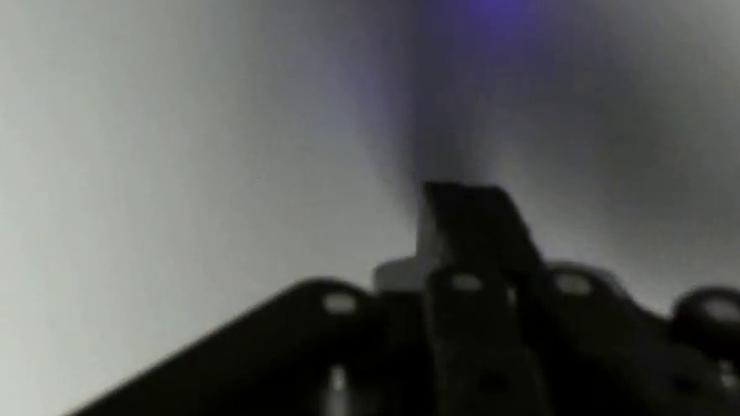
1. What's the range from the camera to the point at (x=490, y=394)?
3.8 inches
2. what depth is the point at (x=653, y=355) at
4.2 inches
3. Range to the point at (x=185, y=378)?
4.1 inches
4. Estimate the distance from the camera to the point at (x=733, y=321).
4.8 inches
